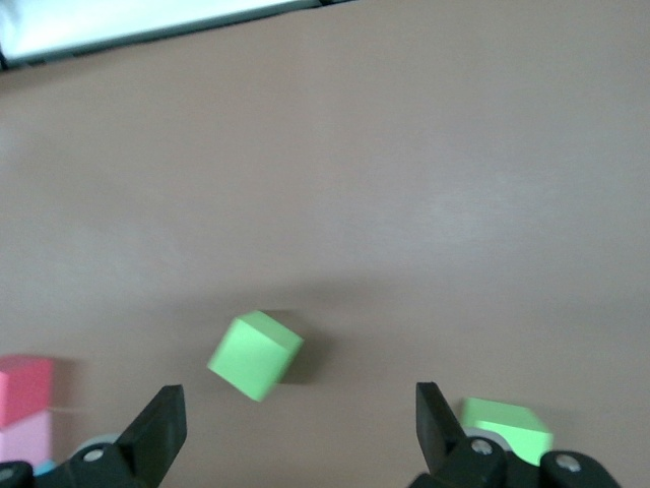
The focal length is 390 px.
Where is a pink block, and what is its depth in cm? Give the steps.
Position in the image: (25, 375)
Opposite edges: (26, 356), (26, 416)
Span in pixels = 416 − 356 = 60 px
Physical span ≈ 6.8 cm
Distance from the camera = focal length × physical span / span in pixels = 390 × 6.8 / 60 = 44.2 cm
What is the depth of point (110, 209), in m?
0.47
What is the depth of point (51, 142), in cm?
48.1
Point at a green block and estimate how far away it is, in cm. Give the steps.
Position in the image: (258, 348)
Opposite edges: (234, 385), (275, 320)
Span in pixels = √((275 − 234)² + (385 − 320)²) = 77 px
Physical span ≈ 7.7 cm
Distance from the camera = focal length × physical span / span in pixels = 390 × 7.7 / 77 = 39.0 cm
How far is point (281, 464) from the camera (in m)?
0.44
